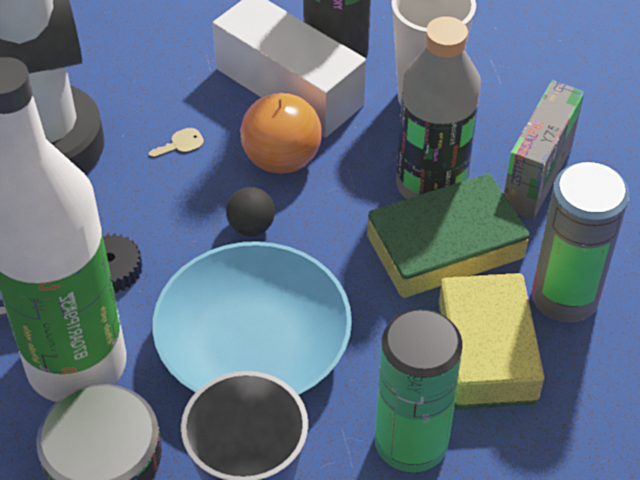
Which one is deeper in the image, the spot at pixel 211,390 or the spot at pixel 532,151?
spot at pixel 532,151

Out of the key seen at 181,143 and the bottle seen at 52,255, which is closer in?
bottle

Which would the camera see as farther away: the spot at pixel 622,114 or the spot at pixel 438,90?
spot at pixel 622,114

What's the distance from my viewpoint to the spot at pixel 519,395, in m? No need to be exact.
0.97

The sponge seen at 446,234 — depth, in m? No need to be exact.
1.04

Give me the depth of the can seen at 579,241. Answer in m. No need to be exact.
0.94

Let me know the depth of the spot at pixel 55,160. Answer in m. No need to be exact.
0.83

